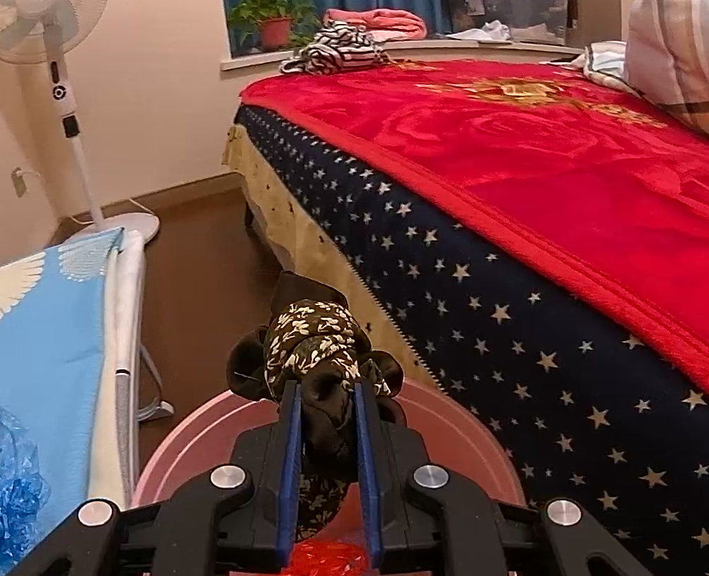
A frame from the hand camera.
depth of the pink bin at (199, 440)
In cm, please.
From the viewpoint of this photo, the pink bin at (199, 440) is 29.4 cm away.
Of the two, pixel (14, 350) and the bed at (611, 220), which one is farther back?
Out of pixel (14, 350) and the bed at (611, 220), the one further from the camera is pixel (14, 350).
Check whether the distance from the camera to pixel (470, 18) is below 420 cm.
yes
